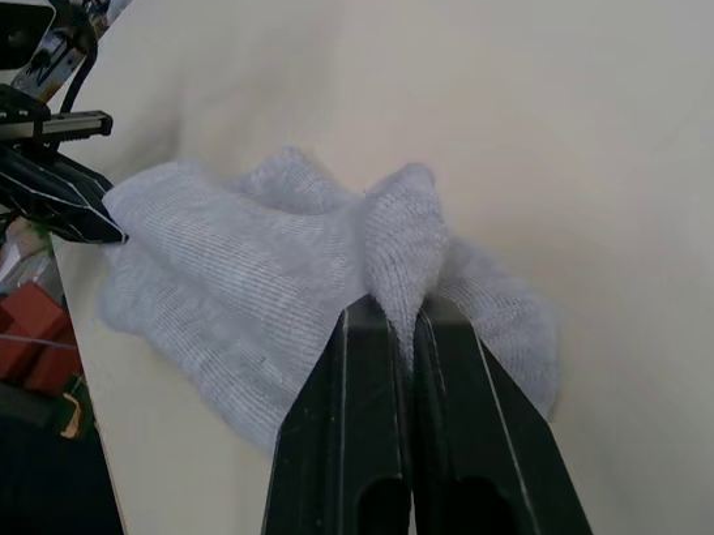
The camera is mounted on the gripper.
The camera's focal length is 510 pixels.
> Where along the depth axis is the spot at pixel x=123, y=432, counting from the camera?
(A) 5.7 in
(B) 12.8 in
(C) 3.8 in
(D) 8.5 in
(D) 8.5 in
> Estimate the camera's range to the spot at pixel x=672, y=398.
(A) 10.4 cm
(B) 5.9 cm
(A) 10.4 cm
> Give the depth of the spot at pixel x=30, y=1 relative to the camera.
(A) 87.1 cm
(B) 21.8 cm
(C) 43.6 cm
(B) 21.8 cm
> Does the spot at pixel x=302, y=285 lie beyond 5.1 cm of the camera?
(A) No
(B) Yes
(B) Yes
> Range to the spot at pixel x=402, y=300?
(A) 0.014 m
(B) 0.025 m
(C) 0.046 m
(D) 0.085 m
(D) 0.085 m
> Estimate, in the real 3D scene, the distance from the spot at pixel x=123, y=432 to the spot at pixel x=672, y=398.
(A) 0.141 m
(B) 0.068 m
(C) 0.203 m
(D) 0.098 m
(C) 0.203 m
